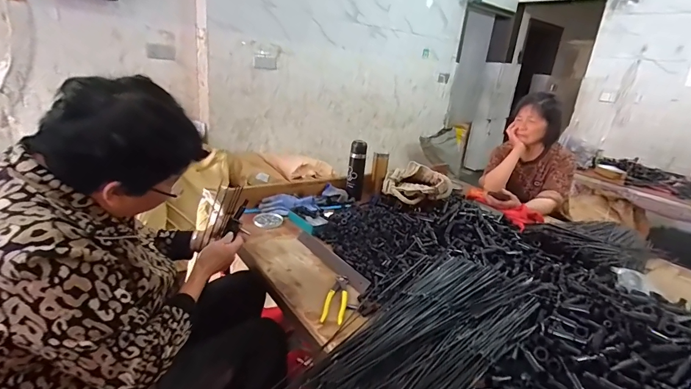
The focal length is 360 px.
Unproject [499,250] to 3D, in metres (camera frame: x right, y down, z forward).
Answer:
(0.430, 0.157, 0.989)

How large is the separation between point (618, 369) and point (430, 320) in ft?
1.08

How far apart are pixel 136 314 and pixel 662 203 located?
2387 mm

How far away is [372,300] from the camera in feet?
2.67

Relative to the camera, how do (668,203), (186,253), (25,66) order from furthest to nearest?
(25,66)
(668,203)
(186,253)

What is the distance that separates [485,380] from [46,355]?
2.296 feet

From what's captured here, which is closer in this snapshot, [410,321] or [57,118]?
[57,118]

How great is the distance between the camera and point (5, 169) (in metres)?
0.56

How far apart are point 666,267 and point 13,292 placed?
5.139 feet

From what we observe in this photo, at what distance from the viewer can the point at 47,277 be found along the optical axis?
52.5 centimetres

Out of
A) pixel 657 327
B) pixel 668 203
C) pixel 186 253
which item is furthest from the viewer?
pixel 668 203

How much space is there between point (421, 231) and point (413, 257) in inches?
5.56

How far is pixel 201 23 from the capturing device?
2.38m

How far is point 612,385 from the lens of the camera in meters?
0.59

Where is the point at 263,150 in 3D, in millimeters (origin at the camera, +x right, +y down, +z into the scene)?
(-612, -328, 2717)

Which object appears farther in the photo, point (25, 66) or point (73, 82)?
point (25, 66)

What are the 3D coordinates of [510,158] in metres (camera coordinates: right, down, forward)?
(0.714, -0.156, 1.517)

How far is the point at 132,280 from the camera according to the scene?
651 mm

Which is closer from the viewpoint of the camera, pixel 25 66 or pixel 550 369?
pixel 550 369

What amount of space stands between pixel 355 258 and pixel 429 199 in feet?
1.46

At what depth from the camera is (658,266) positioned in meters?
1.09

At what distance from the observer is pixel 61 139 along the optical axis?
55.5cm

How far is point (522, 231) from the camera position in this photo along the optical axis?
1130 millimetres
